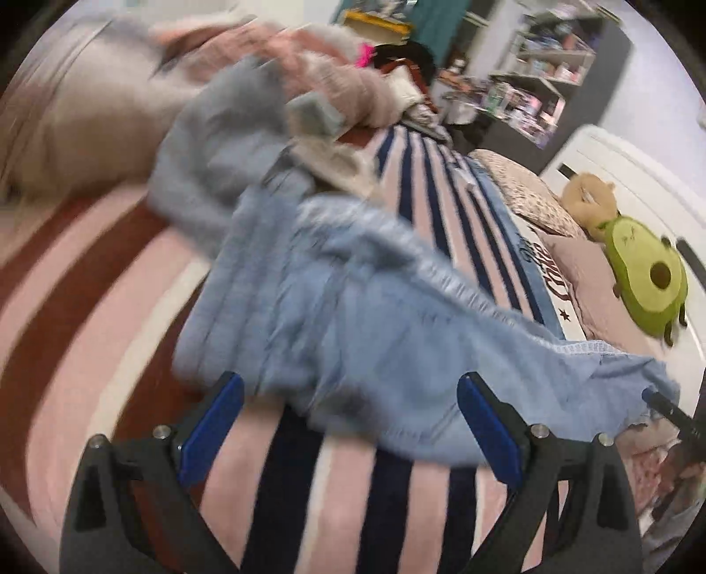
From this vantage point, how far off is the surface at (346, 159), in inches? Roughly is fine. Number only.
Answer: 13
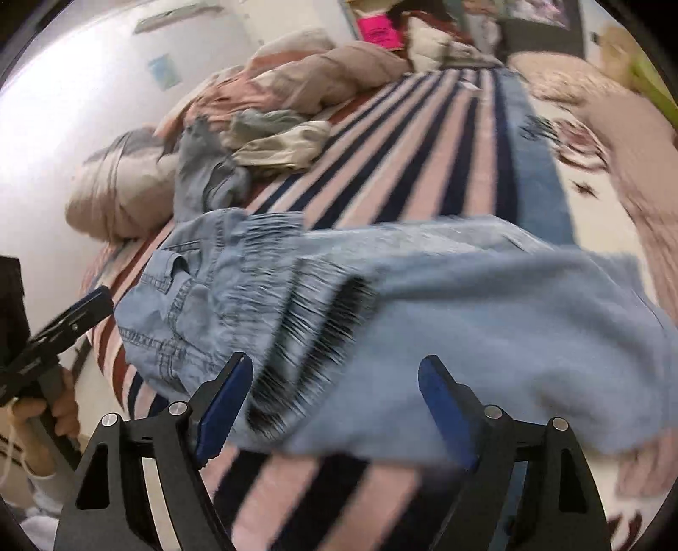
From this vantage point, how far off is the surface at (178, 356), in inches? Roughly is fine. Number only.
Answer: 7
